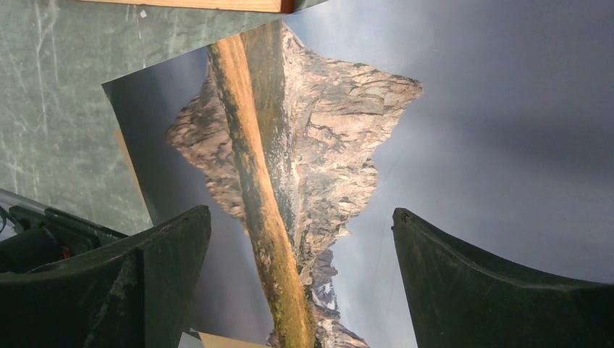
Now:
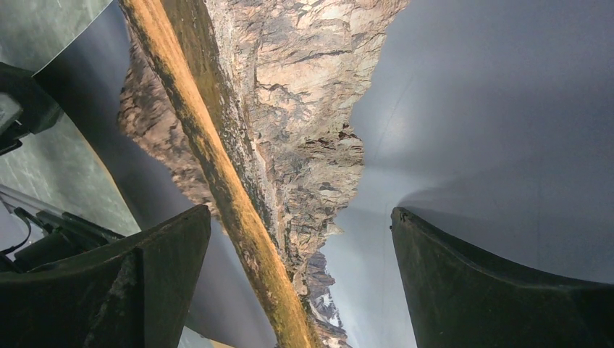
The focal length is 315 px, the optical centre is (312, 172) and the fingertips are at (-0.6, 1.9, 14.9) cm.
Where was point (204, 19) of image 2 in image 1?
[279, 75]
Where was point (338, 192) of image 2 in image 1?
[353, 204]
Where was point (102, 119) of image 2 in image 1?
[148, 128]
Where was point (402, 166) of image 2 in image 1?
[402, 189]
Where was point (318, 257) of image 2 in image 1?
[327, 253]
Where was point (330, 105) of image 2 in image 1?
[360, 145]
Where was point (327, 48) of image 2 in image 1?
[367, 110]
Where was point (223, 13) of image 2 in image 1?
[296, 75]
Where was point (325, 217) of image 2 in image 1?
[339, 222]
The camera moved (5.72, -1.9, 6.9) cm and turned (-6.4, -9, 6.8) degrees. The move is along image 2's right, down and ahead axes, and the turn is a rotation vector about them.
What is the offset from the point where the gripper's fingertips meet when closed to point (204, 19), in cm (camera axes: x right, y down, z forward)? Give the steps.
In image 1: (279, 75)
Lens distortion: small
Without the rotation = (279, 75) rotated by (6.4, 9, -6.8) degrees = (314, 38)
Disparity in x = 314 - 204 = 110 px
Pixels from centre = 314 - 312 = 2 px
Depth = (focal length · move right - pixels from centre · move ahead) / disparity = (315 · 5.72 - 2 · 6.9) / 110 = (1801.8 - 13.8) / 110 = 1788 / 110 = 16.3 cm
Right of the camera = (x - centre x) · depth / focal length = (204 - 312) · 16.3 / 315 = -5.6 cm
Down from the camera = (y - centre y) · depth / focal length = (19 - 172) · 16.3 / 315 = -7.9 cm
From the fingertips = (right, down, depth) - fingertips = (-5.6, -7.9, 16.3) - (-0.6, 1.9, 14.9) = (-5.0, -9.8, 1.4) cm
Between the fingers? no
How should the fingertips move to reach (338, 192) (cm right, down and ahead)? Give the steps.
In image 1: (353, 204)
Lens distortion: small
Without the rotation = (353, 204) rotated by (6.4, 9, -6.8) degrees = (406, 161)
Disparity in x = 406 - 338 = 68 px
Pixels from centre = 406 - 312 = 94 px
Depth = (focal length · move right - pixels from centre · move ahead) / disparity = (315 · 5.72 - 94 · 6.9) / 68 = (1801.8 - 648.6) / 68 = 1153.2 / 68 = 17.0 cm
Right of the camera = (x - centre x) · depth / focal length = (338 - 312) · 17.0 / 315 = 1.4 cm
Down from the camera = (y - centre y) · depth / focal length = (192 - 172) · 17.0 / 315 = 1.1 cm
From the fingertips = (right, down, depth) - fingertips = (1.4, 1.1, 17.0) - (-0.6, 1.9, 14.9) = (2.0, -0.8, 2.1) cm
Between the fingers? no
